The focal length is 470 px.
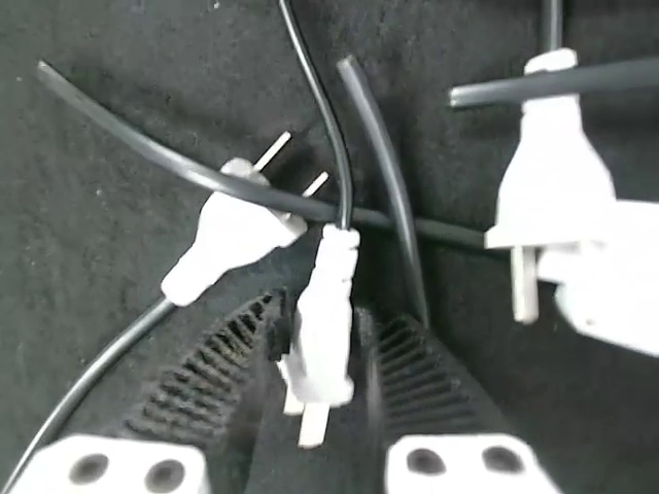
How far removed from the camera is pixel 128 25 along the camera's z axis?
117 mm

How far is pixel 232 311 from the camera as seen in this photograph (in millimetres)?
129

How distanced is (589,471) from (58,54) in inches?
6.87

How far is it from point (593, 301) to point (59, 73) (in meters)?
0.138

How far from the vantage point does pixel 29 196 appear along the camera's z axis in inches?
5.23

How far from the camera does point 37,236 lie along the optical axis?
135mm

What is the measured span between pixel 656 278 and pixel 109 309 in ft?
0.442

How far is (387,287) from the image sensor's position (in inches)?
4.74

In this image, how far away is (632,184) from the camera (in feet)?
0.343

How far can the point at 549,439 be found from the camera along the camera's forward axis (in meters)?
0.120

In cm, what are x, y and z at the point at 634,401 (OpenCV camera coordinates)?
(7.5, 3.9, 11.3)

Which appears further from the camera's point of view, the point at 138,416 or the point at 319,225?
the point at 319,225

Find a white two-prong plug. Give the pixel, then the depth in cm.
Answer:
[322,340], 10.8 cm

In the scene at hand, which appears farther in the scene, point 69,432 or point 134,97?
point 69,432

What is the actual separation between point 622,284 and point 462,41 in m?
0.061

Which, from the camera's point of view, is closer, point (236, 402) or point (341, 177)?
point (236, 402)

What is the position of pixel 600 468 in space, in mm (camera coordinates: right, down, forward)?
(70, 58, 119)

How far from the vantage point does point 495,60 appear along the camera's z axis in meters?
0.104
